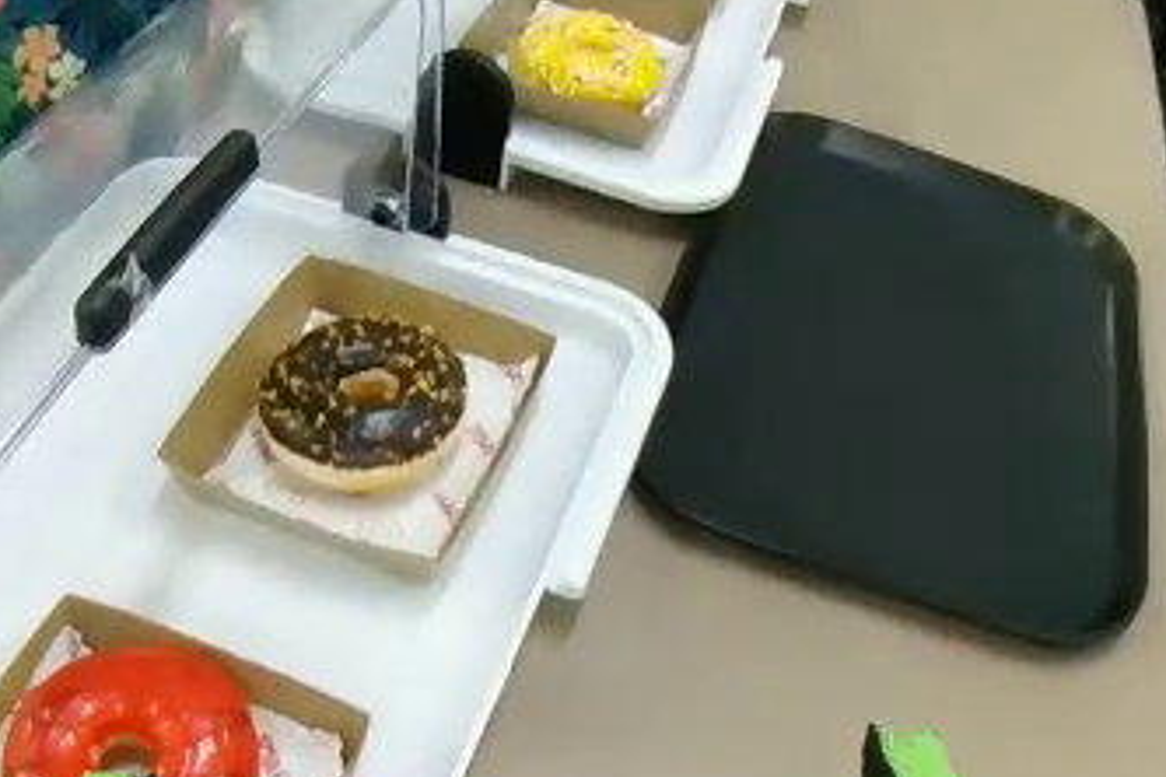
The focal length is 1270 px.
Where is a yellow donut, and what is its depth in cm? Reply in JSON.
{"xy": [572, 50], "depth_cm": 74.3}
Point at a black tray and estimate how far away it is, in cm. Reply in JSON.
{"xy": [901, 414], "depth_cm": 61.6}
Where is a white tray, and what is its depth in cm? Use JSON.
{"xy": [82, 512], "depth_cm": 53.4}
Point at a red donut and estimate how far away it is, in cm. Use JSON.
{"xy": [152, 705], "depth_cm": 43.8}
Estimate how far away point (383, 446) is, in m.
0.540
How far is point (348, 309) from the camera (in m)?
0.613
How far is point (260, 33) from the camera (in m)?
0.482
